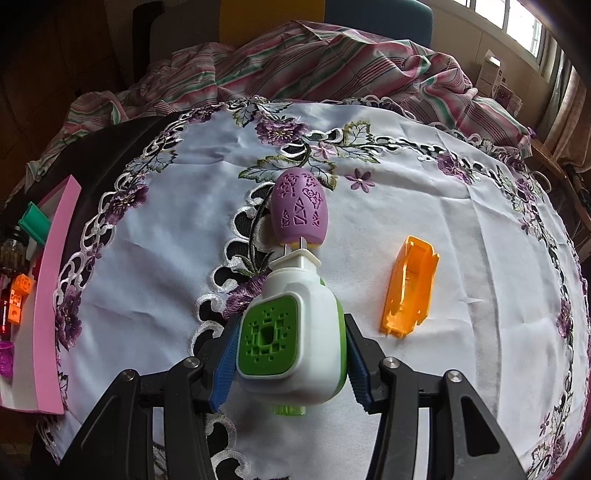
Query: Find the distance between the embroidered tablecloth at (x=166, y=229) and the camera.
A: 28.7 centimetres
B: 10.5 centimetres
C: 17.4 centimetres
Result: C
Query: the camera and the orange plastic cover at (x=410, y=288) less than 10 centimetres apart?
A: No
B: Yes
Result: A
Query: whats closer to the camera point (x=341, y=270) or point (x=273, y=132)
A: point (x=273, y=132)
B: point (x=341, y=270)
Result: B
Query: the depth at point (x=289, y=256)?
A: 12.4 centimetres
B: 8.4 centimetres
Result: A
Query: At what distance from the camera does point (x=305, y=358) appear?
A: 12.9 centimetres
B: 7.7 centimetres
Result: B
Query: Would point (x=175, y=133) be farther from the viewpoint than point (x=246, y=385)?
A: No
B: Yes
Result: B
Query: Can you tell if point (x=145, y=353) is more than 8 centimetres away from the camera?
A: Yes
B: No
Result: A
Query: What's the length of the vector from point (x=145, y=353) to the orange plastic cover at (x=410, y=288)?
A: 12.2 centimetres
B: 31.6 centimetres
C: 19.7 centimetres
D: 50.9 centimetres
Result: C
